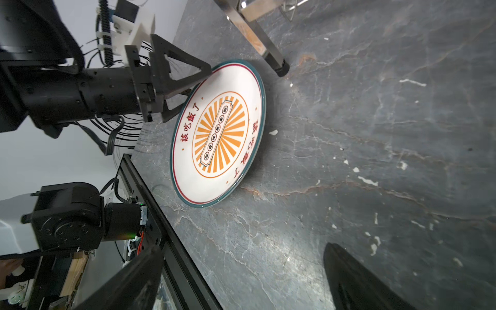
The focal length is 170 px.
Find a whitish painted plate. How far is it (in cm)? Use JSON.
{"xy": [221, 119], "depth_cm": 25.9}
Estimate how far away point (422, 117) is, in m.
0.118
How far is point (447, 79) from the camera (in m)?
0.114
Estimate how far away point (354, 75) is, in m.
0.153
